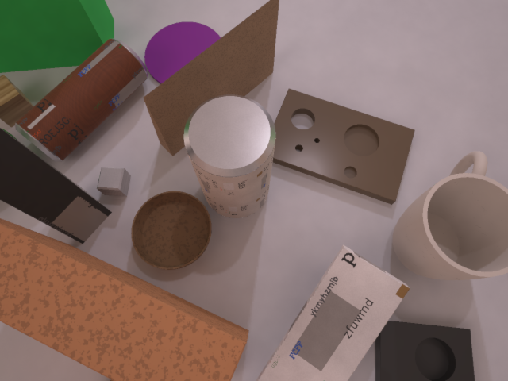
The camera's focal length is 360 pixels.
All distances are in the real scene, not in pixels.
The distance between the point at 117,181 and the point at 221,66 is 0.148m.
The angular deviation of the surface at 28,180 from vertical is 14°.
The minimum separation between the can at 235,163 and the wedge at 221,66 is 0.040m.
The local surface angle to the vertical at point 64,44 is 0°.
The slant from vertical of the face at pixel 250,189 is 0°.
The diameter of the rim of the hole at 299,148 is 0.008m.
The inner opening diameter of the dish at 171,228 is 0.072m.
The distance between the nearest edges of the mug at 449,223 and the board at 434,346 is 0.040m.
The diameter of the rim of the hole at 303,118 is 0.026m.
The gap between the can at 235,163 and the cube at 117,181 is 0.077m.
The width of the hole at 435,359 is 0.035m.
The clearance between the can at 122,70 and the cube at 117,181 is 0.037m.
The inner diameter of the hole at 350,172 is 0.013m.
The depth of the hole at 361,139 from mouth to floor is 0.005m.
